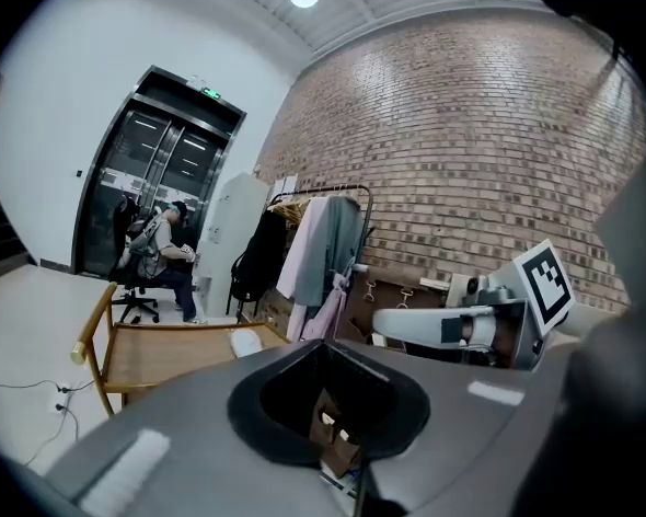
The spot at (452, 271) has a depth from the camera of 73.3 cm.
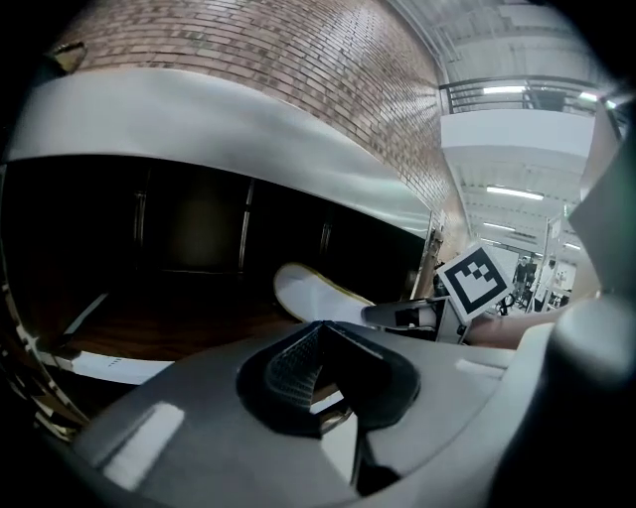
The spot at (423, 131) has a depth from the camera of 122.0 cm.
